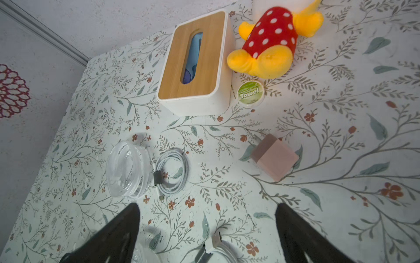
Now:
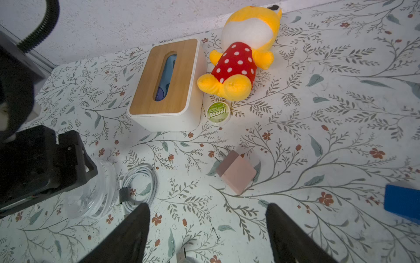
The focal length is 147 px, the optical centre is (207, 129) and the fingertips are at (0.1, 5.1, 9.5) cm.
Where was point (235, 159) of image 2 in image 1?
[272, 143]
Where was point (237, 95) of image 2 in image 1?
[275, 70]
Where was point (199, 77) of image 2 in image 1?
[229, 54]
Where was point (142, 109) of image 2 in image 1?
[171, 93]
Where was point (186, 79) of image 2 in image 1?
[215, 57]
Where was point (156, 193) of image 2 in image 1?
[188, 177]
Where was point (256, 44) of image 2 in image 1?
[298, 6]
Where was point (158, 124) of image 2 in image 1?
[186, 108]
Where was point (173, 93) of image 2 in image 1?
[201, 75]
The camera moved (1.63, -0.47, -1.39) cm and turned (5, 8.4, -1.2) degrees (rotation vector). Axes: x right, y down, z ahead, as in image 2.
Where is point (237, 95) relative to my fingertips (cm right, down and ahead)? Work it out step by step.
Match in image 1: (275, 70)
Lens distortion: small
With the camera's turn undone = (275, 70) rotated by (-5, -8.4, 1.2) degrees = (250, 88)
Disparity in x = 250 - 237 = 13 px
Pixels from centre = 250 - 207 = 43 px
Depth = (focal length * move right - pixels from centre * move ahead) / disparity = (147 * 1.63 - 43 * (-1.39)) / 13 = (239.61 - (-59.77)) / 13 = 299.38 / 13 = 23.0 cm
Right of the camera ≈ 4.7 cm
Down from the camera ≈ -5.0 cm
From the fingertips = (right, down, depth) - fingertips = (4.7, -5.0, 23.0) - (0.1, 5.1, 9.5) = (4.6, -10.1, 13.5) cm
Between the fingers? no
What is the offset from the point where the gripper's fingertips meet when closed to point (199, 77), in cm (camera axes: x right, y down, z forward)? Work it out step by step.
Match in image 1: (229, 54)
Lens distortion: small
With the camera's turn undone = (229, 54) rotated by (-5, -8.4, 1.2) degrees = (208, 70)
Disparity in x = 208 - 199 = 9 px, too small to triangulate
Depth ≈ 26.1 cm
Right of the camera ≈ -1.5 cm
Down from the camera ≈ -8.5 cm
From the fingertips = (right, down, depth) - fingertips = (-1.5, -8.5, 26.1) - (0.1, 5.1, 9.5) = (-1.6, -13.6, 16.6) cm
Between the fingers? no
